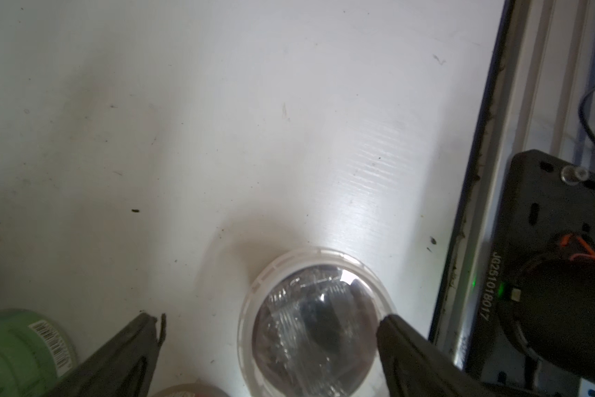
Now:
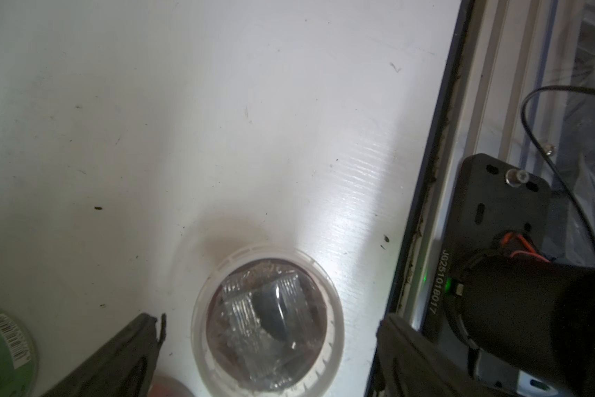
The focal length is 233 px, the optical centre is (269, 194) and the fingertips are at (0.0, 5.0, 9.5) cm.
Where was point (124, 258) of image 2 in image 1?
[163, 262]
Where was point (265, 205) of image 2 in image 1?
[306, 207]
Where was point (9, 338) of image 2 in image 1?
[51, 345]
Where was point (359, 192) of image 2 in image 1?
[404, 192]
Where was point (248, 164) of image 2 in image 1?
[287, 164]
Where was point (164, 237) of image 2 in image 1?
[204, 240]
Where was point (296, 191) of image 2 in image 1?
[337, 192]
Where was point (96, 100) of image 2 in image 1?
[130, 99]
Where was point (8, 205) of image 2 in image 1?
[45, 208]
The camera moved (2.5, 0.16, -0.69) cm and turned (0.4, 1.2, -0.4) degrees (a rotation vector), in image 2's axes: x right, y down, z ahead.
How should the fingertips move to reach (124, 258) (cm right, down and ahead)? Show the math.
Same point in image 1: (163, 262)
Lens distortion: small
Corrected for the turn = (163, 262) rotated by (-0.4, -1.2, 0.4) degrees = (156, 264)
Parallax in x = 156 − 124 = 32 px
Pixels from centre = 156 − 269 = -113 px
Depth = (focal length × move right − pixels from centre × move ahead) ÷ parallax = (233 × 2.5 − (-113) × (-0.69)) ÷ 32 = (582.5 − 77.97) ÷ 32 = 504.53 ÷ 32 = 15.8 cm
Right of the camera ≈ -9.8 cm
Down from the camera ≈ 4.0 cm
From the fingertips = (right, down, depth) − fingertips = (-9.8, 4.0, 15.8) − (0.0, 5.0, 9.5) = (-9.8, -1.0, 6.3) cm
Would closing now pinch that exact spot? no
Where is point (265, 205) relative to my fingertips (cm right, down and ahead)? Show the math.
Same point in image 1: (306, 207)
Lens distortion: small
Corrected for the turn = (306, 207) rotated by (-0.4, -1.2, 0.4) degrees = (301, 209)
Parallax in x = 301 − 265 = 36 px
Pixels from centre = 301 − 269 = 32 px
Depth = (focal length × move right − pixels from centre × move ahead) ÷ parallax = (233 × 2.5 − 32 × (-0.69)) ÷ 36 = (582.5 − (-22.08)) ÷ 36 = 604.58 ÷ 36 = 16.8 cm
Right of the camera = (x − centre x) × depth ÷ focal length = (265 − 269) × 16.8 ÷ 233 = -0.3 cm
Down from the camera = (y − centre y) × depth ÷ focal length = (205 − 194) × 16.8 ÷ 233 = 0.8 cm
From the fingertips = (right, down, depth) − fingertips = (-0.3, 0.8, 16.8) − (0.0, 5.0, 9.5) = (-0.3, -4.2, 7.3) cm
Would closing now pinch that exact spot? no
